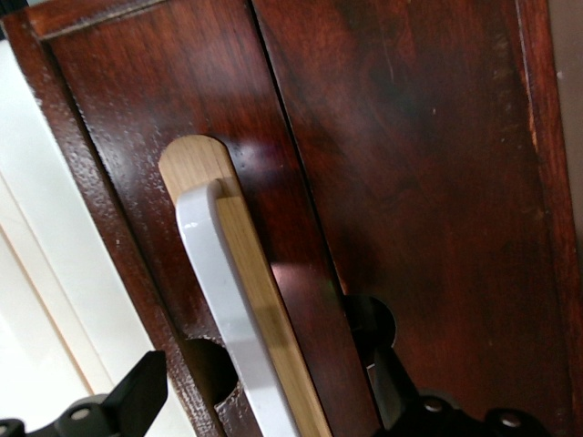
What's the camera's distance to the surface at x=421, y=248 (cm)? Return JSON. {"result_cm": 16.2}
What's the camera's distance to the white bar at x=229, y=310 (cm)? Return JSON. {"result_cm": 13.3}
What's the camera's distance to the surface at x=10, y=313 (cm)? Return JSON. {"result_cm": 16.7}
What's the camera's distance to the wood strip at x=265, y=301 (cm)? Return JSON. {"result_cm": 15.9}
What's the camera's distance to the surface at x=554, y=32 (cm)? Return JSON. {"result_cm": 14.0}
